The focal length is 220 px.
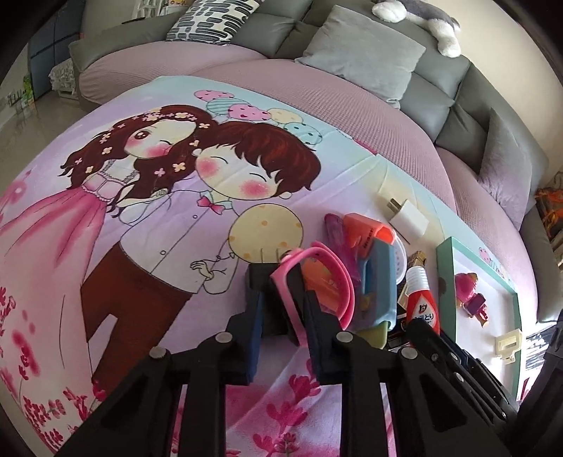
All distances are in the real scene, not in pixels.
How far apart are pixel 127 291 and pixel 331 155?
0.914ft

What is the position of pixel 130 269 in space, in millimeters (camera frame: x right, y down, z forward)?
(-116, 21, 136)

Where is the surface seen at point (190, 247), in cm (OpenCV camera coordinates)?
(-7.2, 0.4, 16.2)

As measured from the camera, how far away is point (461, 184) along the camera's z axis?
18.92 inches

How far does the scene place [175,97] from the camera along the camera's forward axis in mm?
256

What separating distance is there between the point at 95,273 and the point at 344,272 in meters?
0.19

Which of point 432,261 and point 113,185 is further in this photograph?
point 432,261

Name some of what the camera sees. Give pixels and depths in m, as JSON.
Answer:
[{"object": "pink watch", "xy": [348, 283], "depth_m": 0.129}, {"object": "black charger", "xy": [258, 278], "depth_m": 0.140}]

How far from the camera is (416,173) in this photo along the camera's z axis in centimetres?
36.4

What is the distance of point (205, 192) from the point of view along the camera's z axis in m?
0.19

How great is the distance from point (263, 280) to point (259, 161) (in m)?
0.14

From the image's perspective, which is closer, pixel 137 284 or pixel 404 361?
pixel 404 361

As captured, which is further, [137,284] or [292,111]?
[292,111]

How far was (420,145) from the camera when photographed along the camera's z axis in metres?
0.46

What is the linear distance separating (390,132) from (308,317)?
499mm

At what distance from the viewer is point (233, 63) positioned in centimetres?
44.8

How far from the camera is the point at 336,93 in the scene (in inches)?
17.69

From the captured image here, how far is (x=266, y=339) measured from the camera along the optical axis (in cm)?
14.3
